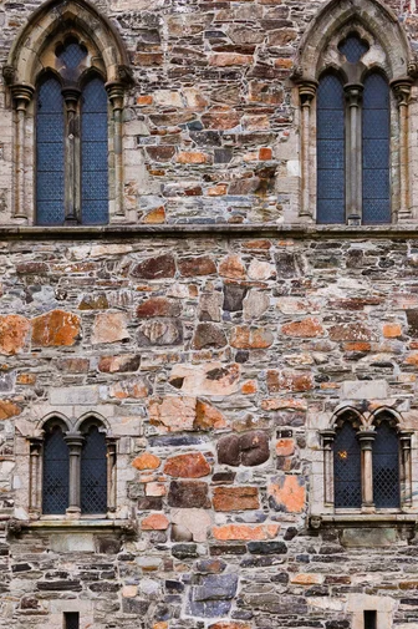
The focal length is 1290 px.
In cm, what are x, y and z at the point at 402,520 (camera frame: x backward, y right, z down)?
(-1128, 169, 179)

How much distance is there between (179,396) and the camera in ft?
38.0

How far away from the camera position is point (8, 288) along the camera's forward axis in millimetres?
11792

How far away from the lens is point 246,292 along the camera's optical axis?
462 inches

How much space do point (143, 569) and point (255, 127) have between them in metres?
4.14

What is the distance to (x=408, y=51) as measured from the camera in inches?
473

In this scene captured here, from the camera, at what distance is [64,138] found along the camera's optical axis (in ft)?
40.2

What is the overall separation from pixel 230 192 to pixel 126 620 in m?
3.94

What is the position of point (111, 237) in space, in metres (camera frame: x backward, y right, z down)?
(-11.82, -0.89, -0.71)

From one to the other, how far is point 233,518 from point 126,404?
1.39m

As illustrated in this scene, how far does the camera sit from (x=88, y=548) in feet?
37.3

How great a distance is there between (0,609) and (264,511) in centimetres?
245

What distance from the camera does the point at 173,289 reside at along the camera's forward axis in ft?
38.5

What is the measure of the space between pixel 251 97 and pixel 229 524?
12.9 feet

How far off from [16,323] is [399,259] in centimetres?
353

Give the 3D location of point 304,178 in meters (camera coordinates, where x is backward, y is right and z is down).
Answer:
(-11.97, 0.88, -1.26)

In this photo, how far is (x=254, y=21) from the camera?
1215 cm

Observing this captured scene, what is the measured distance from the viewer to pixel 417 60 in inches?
474
